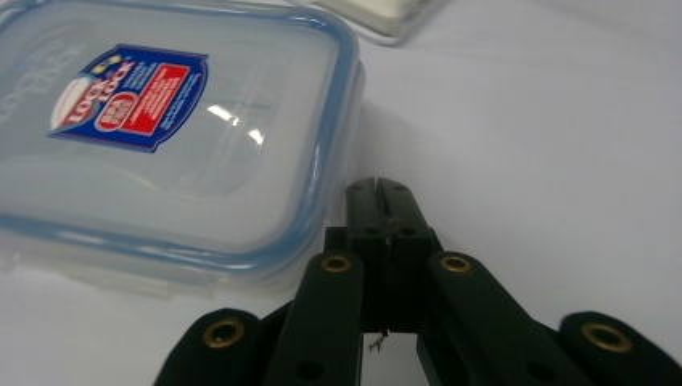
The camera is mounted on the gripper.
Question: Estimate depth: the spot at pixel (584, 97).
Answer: Depth: 16.5 cm.

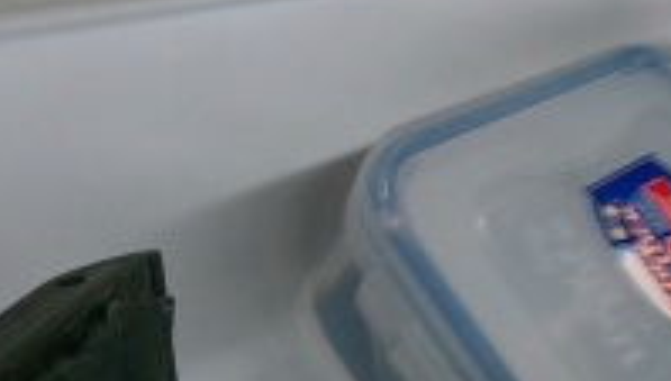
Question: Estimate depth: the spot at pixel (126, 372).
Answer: Depth: 8.1 cm.

